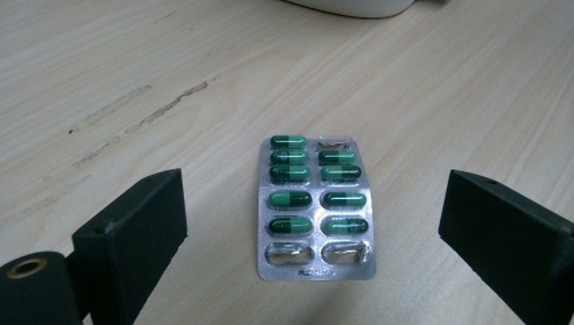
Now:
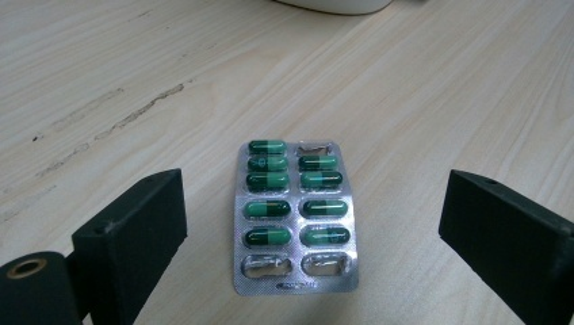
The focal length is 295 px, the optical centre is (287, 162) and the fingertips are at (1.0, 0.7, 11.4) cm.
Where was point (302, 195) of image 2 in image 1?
[322, 188]
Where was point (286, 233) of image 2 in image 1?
[307, 222]
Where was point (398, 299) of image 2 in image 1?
[414, 289]
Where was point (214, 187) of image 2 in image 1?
[238, 179]
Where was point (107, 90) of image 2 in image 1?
[136, 86]
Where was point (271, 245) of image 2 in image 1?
[293, 234]
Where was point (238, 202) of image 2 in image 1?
[262, 193]
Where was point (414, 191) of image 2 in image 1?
[430, 187]
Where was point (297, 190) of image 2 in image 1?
[317, 182]
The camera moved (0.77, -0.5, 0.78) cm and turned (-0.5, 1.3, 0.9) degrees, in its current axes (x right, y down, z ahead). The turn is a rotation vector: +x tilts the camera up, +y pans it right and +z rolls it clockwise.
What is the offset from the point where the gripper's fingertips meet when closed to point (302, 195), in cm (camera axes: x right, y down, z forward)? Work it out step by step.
Match in image 1: (322, 188)
Lens distortion: small
Corrected for the turn = (322, 188) rotated by (0.5, -1.3, -0.9) degrees = (316, 185)
Shift in x = 316 - 302 = 14 px
Pixels from centre = 316 - 287 = 29 px
Depth = (focal length * move right - pixels from centre * move ahead) / shift = (295 * 0.77 - 29 * 0.78) / 14 = (227.15 - 22.62) / 14 = 204.53 / 14 = 14.6 cm
Right of the camera = (x - centre x) * depth / focal length = (302 - 287) * 14.6 / 295 = 0.7 cm
Down from the camera = (y - centre y) * depth / focal length = (195 - 162) * 14.6 / 295 = 1.6 cm
Offset = (right, down, depth) - fingertips = (0.7, 1.6, 14.6) - (1.0, 0.7, 11.4) = (-0.3, 0.9, 3.2) cm
Is that point where the fingertips would close? no
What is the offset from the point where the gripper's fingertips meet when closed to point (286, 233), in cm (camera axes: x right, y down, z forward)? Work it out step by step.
Match in image 1: (307, 222)
Lens distortion: small
Corrected for the turn = (307, 222) rotated by (0.5, -1.3, -0.9) degrees = (301, 219)
Shift in x = 301 - 286 = 15 px
Pixels from centre = 301 - 287 = 14 px
Depth = (focal length * move right - pixels from centre * move ahead) / shift = (295 * 0.77 - 14 * 0.78) / 15 = (227.15 - 10.92) / 15 = 216.23 / 15 = 14.4 cm
Right of the camera = (x - centre x) * depth / focal length = (286 - 287) * 14.4 / 295 = 0.0 cm
Down from the camera = (y - centre y) * depth / focal length = (233 - 162) * 14.4 / 295 = 3.5 cm
Offset = (right, down, depth) - fingertips = (0.0, 3.5, 14.4) - (1.0, 0.7, 11.4) = (-1.0, 2.8, 3.0) cm
Is that point where the fingertips would close? no
